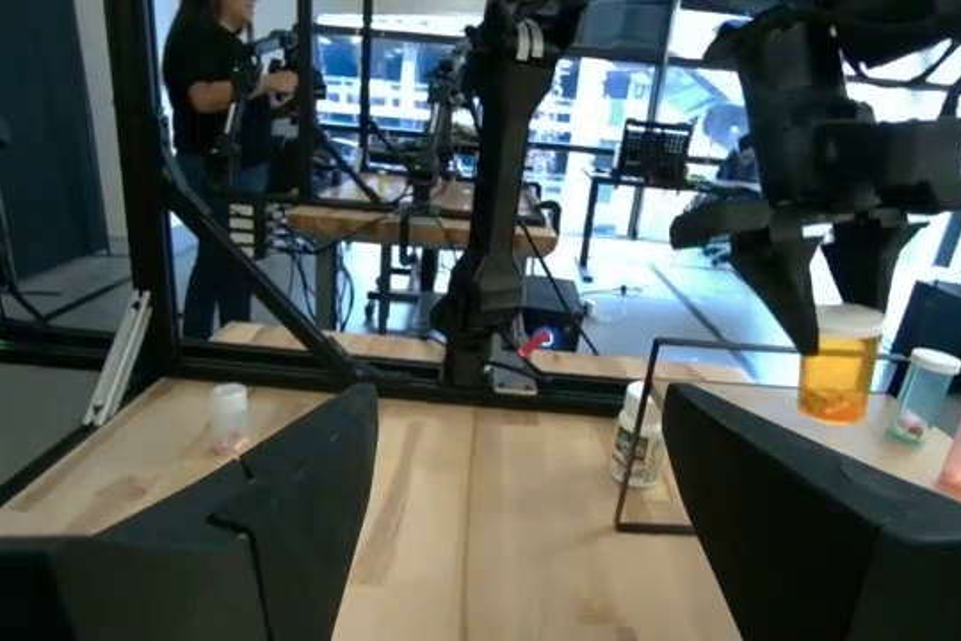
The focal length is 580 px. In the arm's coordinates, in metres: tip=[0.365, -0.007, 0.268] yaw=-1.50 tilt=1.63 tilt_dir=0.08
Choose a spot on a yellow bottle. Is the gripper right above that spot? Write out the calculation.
Yellow bottle: pixel (839, 373)
Going straight down, the gripper lands: below the image
Gap right in the image ≈ 0.212 m
Gap up in the image ≈ 0.222 m
Image right, in the arm's axes = (cos(yaw), sin(yaw)) = (cos(-1.50), sin(-1.50)) = (0.071, -0.997)
Image up, in the arm's axes = (-sin(yaw), cos(yaw)) = (0.997, 0.071)
Move = gap right · image right + gap up · image up = 0.212 · (0.071, -0.997) + 0.222 · (0.997, 0.071) = (0.236, -0.196) m
Goal = tip + move = (0.365, -0.007) + (0.236, -0.196) = (0.601, -0.203) m
Distance to move = √(0.236² + (-0.196)²) = 0.307 m
Lined up (within 0.02 m)? 0.307 ≥ 0.02, so no
